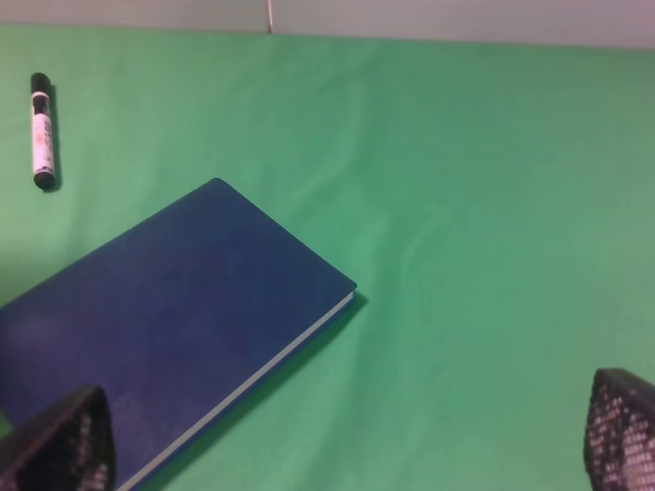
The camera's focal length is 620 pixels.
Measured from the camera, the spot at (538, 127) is fifty-seven centimetres away.
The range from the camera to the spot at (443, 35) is sixty-five centimetres.
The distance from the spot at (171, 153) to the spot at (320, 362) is twenty-four centimetres.
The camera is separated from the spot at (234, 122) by fifty-six centimetres.
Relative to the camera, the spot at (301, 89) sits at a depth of sixty centimetres.
